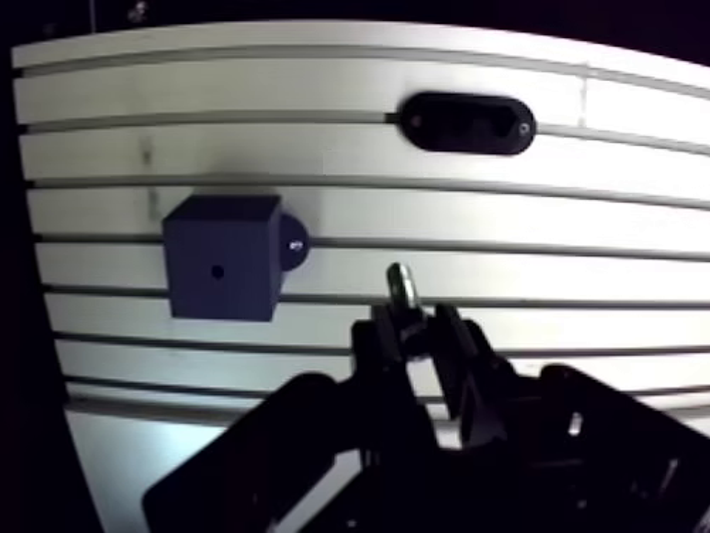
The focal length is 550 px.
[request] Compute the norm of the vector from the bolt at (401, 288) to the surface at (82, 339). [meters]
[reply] 0.40 m
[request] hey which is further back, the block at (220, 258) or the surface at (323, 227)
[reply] the surface at (323, 227)
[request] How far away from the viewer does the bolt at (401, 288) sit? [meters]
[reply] 0.19 m
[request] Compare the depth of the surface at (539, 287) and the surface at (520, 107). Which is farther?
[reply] the surface at (539, 287)
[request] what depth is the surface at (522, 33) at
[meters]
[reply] 0.38 m
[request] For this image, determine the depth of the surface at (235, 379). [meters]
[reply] 0.48 m
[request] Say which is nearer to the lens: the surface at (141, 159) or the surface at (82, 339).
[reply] the surface at (141, 159)
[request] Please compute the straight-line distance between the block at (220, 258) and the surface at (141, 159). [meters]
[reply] 0.12 m
